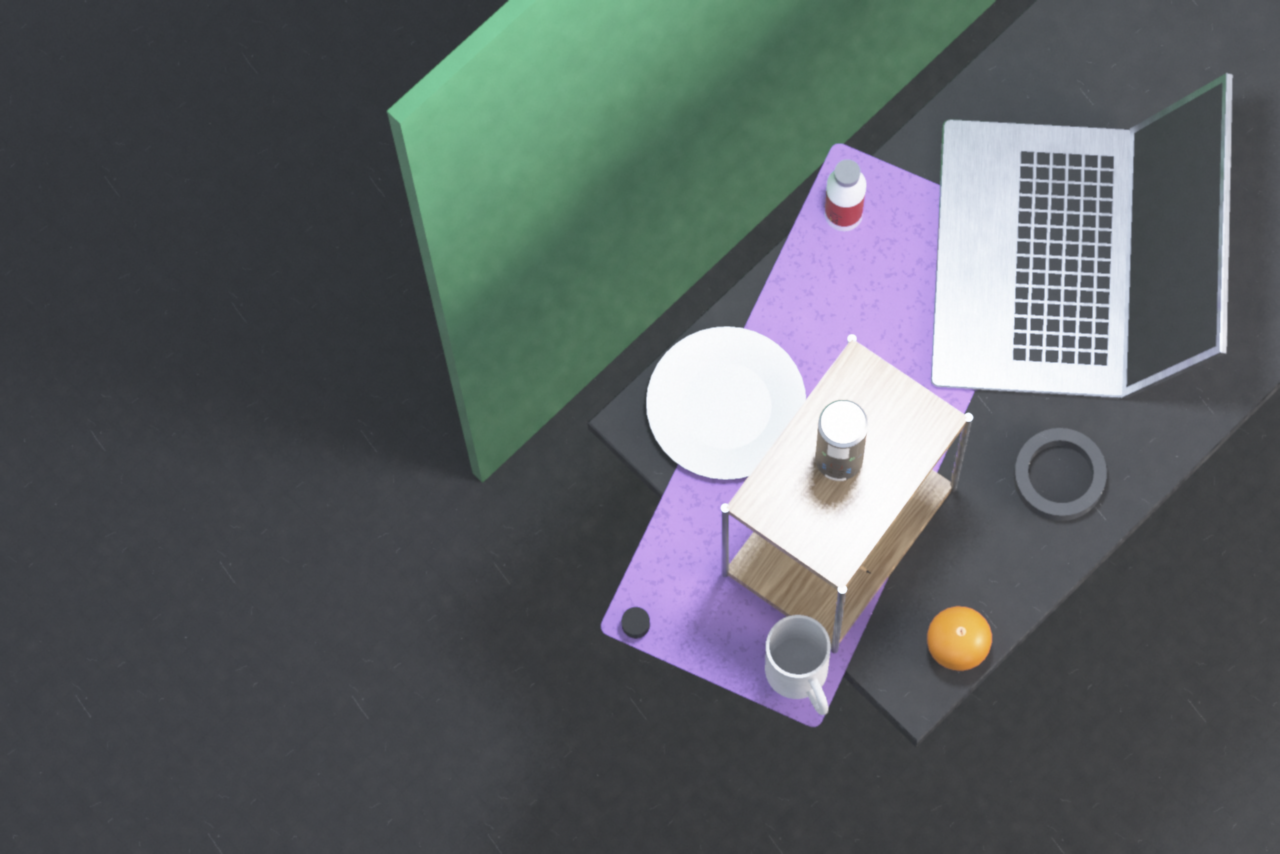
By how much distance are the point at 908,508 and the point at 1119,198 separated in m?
0.461

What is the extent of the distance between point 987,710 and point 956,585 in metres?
0.834

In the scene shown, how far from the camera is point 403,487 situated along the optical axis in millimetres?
5073

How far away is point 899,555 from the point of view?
13.630ft

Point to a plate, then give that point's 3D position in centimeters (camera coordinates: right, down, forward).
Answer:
(723, 400), at (9.8, -3.1, 422.8)

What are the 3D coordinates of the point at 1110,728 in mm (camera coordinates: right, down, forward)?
(645, 414, 4950)

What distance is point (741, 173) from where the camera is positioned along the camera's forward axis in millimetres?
4916

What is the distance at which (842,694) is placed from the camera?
16.313ft

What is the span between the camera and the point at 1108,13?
436.6 cm

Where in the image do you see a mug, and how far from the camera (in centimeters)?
(798, 659), 413.5 centimeters

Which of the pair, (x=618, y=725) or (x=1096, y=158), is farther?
(x=618, y=725)

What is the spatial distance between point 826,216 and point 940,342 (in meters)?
0.206

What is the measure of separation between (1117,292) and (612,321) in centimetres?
93.9

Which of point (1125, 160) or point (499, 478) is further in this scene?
point (499, 478)

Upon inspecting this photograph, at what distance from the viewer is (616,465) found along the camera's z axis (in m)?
5.076

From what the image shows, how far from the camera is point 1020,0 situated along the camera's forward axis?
526.9 cm

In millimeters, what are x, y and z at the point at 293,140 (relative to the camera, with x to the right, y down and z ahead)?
(-502, -415, 5230)

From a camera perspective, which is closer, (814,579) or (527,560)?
(814,579)

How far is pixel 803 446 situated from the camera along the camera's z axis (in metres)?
3.922
